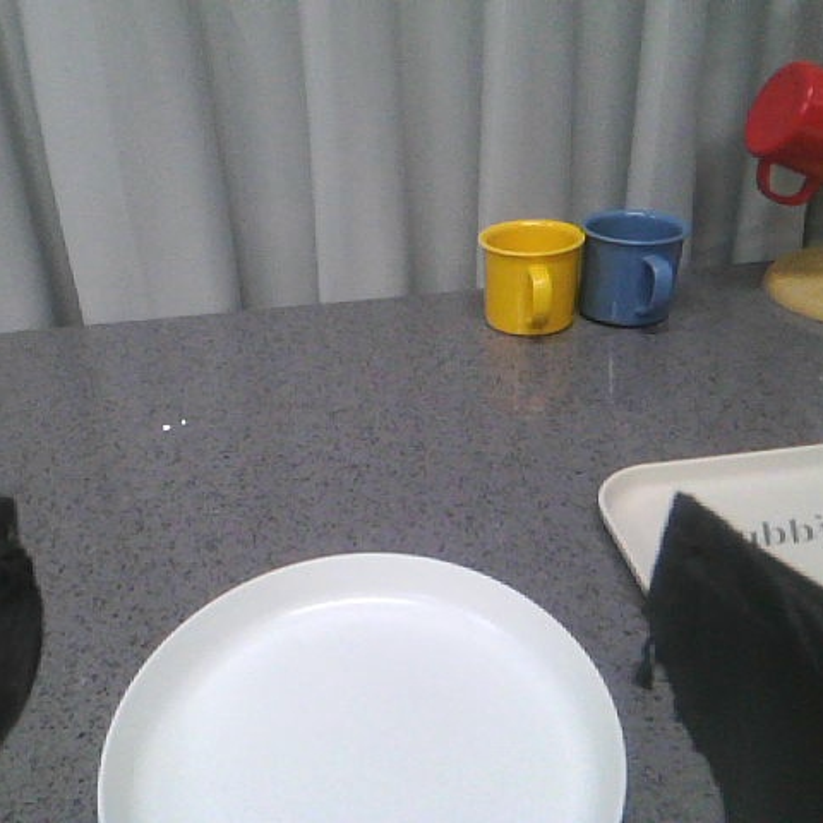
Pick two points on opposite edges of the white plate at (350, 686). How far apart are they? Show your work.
Physical span ≈ 18.4 cm
Edges: (129, 688), (604, 688)
Span in the image = 604 − 129 = 475 px
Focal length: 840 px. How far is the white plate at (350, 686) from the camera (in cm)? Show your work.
Distance from the camera = focal length × physical span ÷ span in the image = 840 × 18.4 ÷ 475 = 32.5 cm
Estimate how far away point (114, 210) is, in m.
0.666
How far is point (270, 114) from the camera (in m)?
0.658
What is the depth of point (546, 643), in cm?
34.7
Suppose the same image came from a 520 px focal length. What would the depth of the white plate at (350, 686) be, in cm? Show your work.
Distance from the camera = focal length × physical span ÷ span in the image = 520 × 18.4 ÷ 475 = 20.1 cm
